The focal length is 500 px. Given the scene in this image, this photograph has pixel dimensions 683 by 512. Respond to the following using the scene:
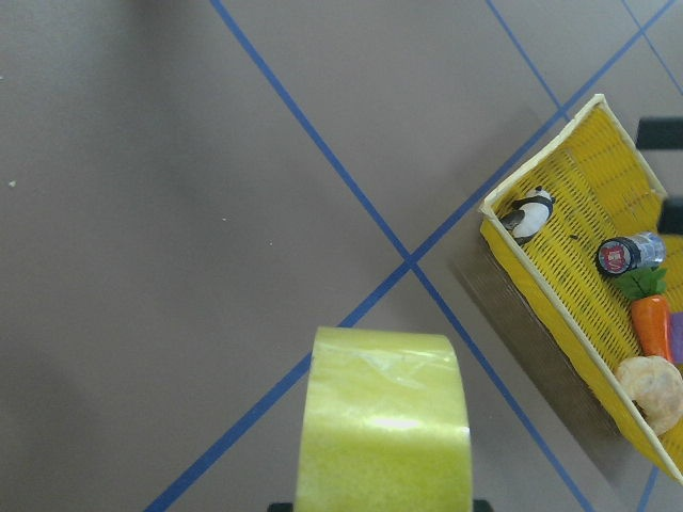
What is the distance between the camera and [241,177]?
1.392 ft

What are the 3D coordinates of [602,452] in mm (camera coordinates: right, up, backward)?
(294, -220, -557)

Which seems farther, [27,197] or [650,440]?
[650,440]

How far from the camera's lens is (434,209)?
52.8cm

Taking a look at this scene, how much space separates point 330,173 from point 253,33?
0.15 meters

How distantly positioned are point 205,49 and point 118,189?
0.16m

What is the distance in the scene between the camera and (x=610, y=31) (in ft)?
2.82

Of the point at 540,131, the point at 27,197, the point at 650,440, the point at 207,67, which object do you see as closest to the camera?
the point at 27,197

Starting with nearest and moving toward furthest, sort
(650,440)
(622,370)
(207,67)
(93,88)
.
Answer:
(93,88) < (207,67) < (650,440) < (622,370)

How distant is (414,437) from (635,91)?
3.011 feet

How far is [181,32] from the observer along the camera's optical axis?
0.43m

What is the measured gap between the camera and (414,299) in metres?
0.48

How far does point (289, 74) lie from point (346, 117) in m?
0.07

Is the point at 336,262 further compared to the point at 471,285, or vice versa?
the point at 471,285

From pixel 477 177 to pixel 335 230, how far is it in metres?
0.21

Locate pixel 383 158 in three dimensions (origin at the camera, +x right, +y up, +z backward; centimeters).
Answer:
(4.3, 10.3, -51.1)

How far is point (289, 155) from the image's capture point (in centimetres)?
45.5

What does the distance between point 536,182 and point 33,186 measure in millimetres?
533

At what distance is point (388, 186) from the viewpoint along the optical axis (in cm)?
50.5

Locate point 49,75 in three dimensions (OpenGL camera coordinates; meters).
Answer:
(-0.217, 0.136, -0.367)

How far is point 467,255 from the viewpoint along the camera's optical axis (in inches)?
21.03

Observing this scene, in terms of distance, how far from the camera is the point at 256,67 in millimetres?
462
